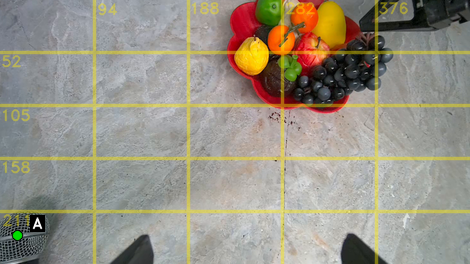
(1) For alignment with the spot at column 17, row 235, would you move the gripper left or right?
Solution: left
